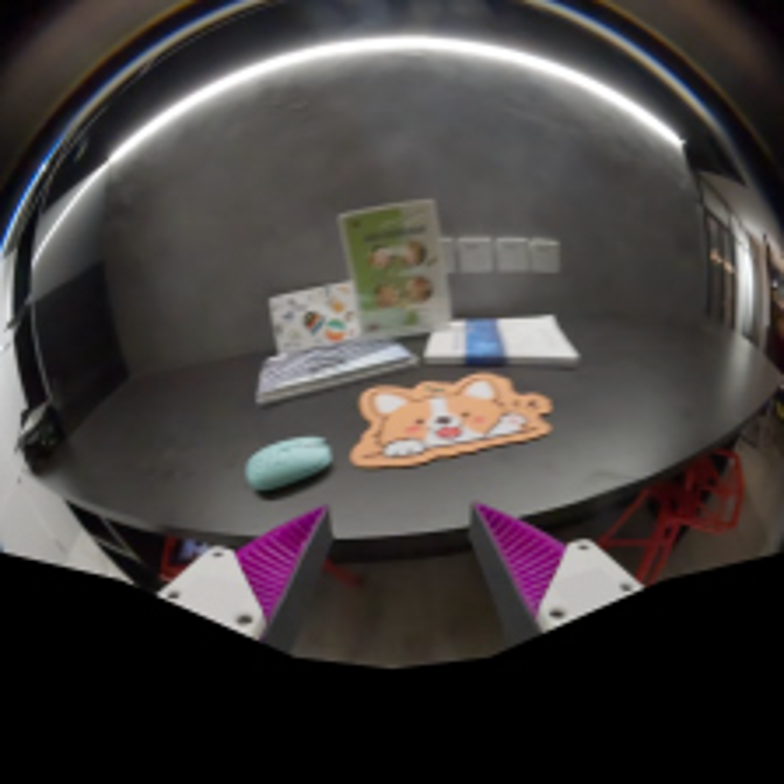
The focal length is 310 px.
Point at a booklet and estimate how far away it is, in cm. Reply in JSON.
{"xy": [393, 250], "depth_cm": 62.7}
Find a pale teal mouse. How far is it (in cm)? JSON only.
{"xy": [281, 463], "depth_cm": 31.3}
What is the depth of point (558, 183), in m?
0.594
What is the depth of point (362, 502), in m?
0.295
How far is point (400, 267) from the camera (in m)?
0.645
